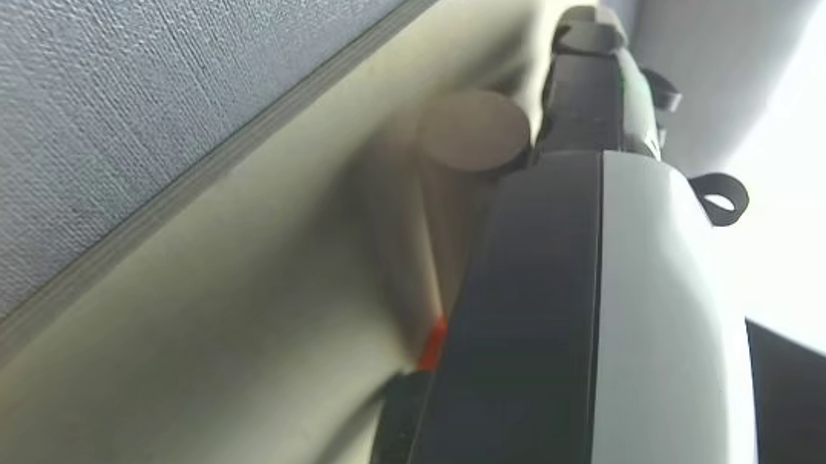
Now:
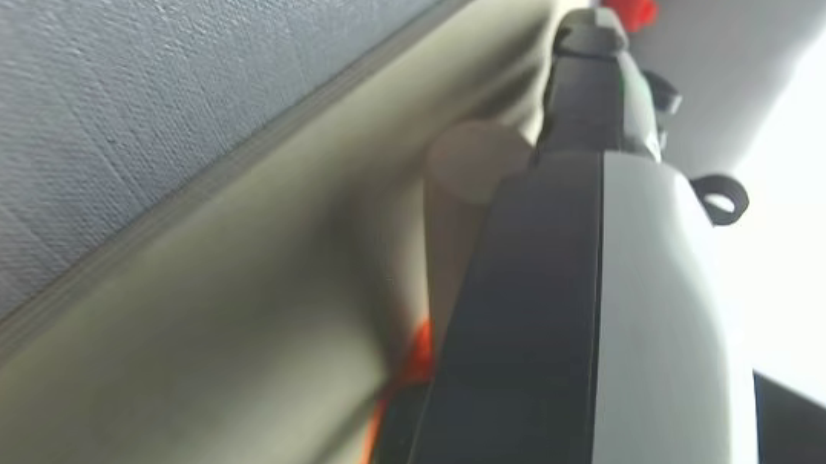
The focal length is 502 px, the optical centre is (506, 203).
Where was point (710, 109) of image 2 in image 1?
[722, 69]
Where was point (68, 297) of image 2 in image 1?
[166, 204]
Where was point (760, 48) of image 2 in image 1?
[770, 4]
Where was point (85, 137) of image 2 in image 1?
[179, 60]
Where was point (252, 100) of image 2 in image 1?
[308, 38]
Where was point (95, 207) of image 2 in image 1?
[187, 125]
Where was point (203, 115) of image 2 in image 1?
[270, 49]
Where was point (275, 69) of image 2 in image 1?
[327, 11]
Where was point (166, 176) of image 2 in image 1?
[241, 103]
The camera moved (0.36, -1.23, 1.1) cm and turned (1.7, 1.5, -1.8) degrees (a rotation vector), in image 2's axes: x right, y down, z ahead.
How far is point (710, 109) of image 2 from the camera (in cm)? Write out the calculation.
Same point in image 1: (722, 69)
Lens distortion: small
With the camera's turn undone = (722, 69) rotated by (-1.7, -1.5, 1.8) degrees = (709, 93)
Shift in y = 93 - 109 = -16 px
Pixels from centre = 93 - 203 = -110 px
Depth = (focal length * move down - pixels from centre * move ahead) / shift = (502 * (-1.23) - (-110) * 1.1) / (-16) = (-617.46 - (-121)) / (-16) = -496.46 / (-16) = 31.0 cm
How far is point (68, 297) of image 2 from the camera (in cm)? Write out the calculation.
Same point in image 1: (166, 204)
Lens distortion: small
With the camera's turn undone = (166, 204) rotated by (-1.7, -1.5, 1.8) degrees = (146, 208)
Shift in y = 208 - 297 = -89 px
Pixels from centre = 208 - 203 = 5 px
Depth = (focal length * move down - pixels from centre * move ahead) / shift = (502 * (-1.23) - 5 * 1.1) / (-89) = (-617.46 - 5.5) / (-89) = -622.96 / (-89) = 7.0 cm
